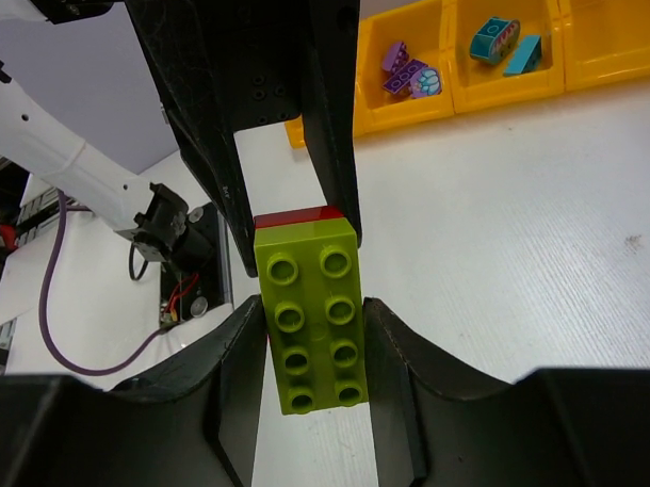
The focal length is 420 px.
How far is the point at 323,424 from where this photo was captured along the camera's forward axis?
0.434 metres

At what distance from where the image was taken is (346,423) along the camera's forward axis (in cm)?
42.4

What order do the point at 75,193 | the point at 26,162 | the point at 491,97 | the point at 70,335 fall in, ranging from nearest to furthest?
the point at 26,162 → the point at 75,193 → the point at 491,97 → the point at 70,335

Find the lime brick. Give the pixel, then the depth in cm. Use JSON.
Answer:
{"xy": [310, 344], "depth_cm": 13.8}

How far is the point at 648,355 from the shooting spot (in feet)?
1.129

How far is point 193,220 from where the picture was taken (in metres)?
0.683

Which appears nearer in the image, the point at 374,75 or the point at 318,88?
the point at 318,88

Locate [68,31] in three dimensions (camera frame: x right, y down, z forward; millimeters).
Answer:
(-381, -315, 611)

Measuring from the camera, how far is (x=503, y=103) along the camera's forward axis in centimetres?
50.4

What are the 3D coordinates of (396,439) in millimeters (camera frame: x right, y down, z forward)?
(14, 39, 82)

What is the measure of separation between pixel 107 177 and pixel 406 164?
1.197 ft

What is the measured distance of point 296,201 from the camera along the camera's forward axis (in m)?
0.611

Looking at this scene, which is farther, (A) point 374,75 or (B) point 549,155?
(A) point 374,75

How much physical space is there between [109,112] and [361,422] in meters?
0.663

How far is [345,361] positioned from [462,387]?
74 millimetres

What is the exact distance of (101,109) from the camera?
720mm

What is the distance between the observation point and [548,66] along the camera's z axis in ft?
1.601

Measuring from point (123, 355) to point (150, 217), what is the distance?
0.790 ft
